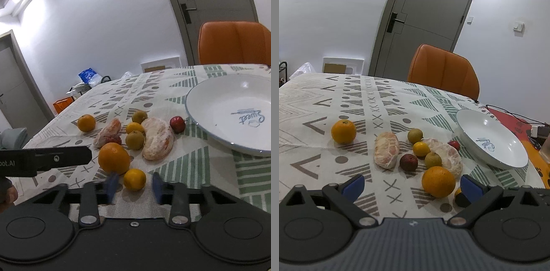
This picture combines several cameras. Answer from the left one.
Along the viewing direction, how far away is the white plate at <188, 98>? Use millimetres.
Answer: 217 mm
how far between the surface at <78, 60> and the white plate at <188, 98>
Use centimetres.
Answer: 211.9 cm
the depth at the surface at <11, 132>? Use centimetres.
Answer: 141.0 cm
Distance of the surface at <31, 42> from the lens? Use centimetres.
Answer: 184.0 cm
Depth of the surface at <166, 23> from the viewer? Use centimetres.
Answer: 128.4 cm
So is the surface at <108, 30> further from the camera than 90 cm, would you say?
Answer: Yes
